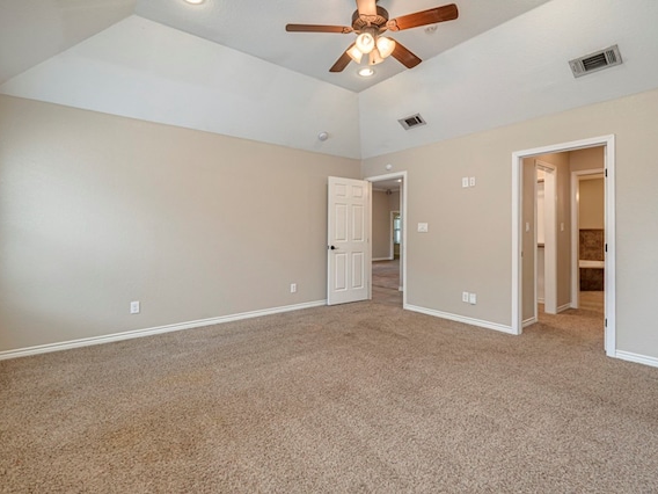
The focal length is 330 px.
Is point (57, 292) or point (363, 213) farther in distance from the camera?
point (363, 213)

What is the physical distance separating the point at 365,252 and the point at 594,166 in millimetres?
3692

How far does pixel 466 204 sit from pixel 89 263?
174 inches

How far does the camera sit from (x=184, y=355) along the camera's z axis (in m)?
3.23

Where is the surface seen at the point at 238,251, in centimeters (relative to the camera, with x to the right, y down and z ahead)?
(-122, 6, 447)

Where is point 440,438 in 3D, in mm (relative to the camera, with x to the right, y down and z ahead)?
(648, 1106, 1865)

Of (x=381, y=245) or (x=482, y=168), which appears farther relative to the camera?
(x=381, y=245)

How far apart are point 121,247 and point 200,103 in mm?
1840

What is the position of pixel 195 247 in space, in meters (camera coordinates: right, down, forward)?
(-1.65, 0.01, 4.14)

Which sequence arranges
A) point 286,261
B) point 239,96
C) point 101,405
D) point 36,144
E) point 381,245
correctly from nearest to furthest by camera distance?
1. point 101,405
2. point 36,144
3. point 239,96
4. point 286,261
5. point 381,245

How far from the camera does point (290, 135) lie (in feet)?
15.4

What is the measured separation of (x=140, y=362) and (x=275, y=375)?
1311 mm

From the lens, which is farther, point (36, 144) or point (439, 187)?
point (439, 187)

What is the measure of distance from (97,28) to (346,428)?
3.74 m

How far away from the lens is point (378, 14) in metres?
2.31

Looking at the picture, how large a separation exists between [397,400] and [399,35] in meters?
3.22

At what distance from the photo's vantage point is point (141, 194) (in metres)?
3.77

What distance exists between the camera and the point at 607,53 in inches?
106

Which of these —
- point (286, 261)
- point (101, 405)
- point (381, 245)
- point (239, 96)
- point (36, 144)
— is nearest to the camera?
point (101, 405)

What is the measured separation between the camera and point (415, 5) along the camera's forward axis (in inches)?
104

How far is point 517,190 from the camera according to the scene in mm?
3724

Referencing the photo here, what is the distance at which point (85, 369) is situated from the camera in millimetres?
2931

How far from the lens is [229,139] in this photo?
14.3 ft
